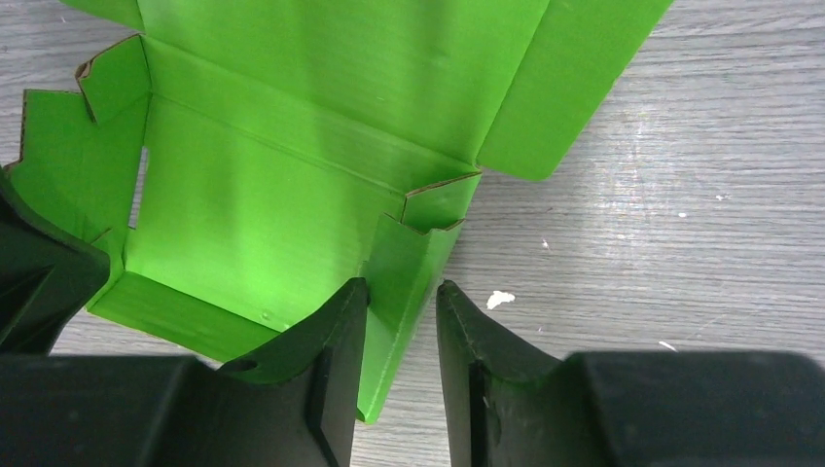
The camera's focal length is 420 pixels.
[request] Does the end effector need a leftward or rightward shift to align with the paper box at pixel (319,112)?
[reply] left
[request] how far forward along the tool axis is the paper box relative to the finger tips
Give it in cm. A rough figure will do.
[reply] about 3 cm
